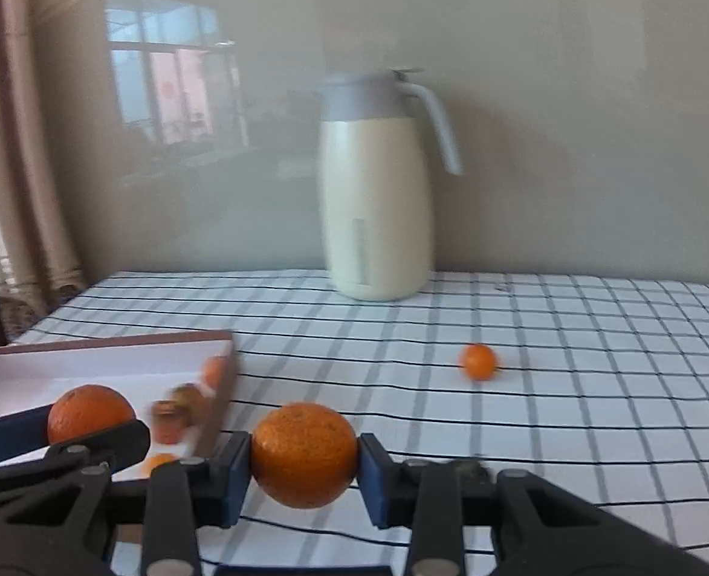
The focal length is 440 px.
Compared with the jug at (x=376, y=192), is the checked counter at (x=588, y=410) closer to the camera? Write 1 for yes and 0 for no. 1
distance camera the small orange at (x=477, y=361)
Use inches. 14.7 inches
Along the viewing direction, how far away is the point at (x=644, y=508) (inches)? 8.9 inches
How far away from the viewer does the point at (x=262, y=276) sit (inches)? 25.7 inches
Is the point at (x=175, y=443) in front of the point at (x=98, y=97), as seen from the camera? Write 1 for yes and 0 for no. 1
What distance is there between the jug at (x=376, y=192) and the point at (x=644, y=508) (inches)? 15.7 inches
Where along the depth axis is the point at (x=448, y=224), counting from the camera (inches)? 23.8 inches
